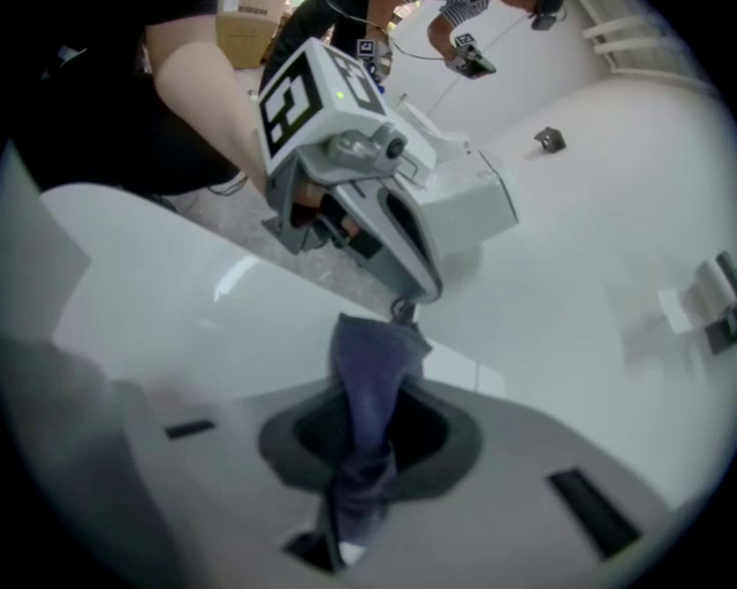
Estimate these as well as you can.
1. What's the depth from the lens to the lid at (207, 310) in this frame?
It's roughly 70 millimeters from the lens.
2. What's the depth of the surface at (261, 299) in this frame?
It's roughly 88 millimeters from the lens.
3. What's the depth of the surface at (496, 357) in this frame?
It's roughly 429 millimeters from the lens.
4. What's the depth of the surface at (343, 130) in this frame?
It's roughly 84 millimeters from the lens.
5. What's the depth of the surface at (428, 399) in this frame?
It's roughly 72 millimeters from the lens.
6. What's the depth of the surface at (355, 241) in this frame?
It's roughly 112 millimeters from the lens.
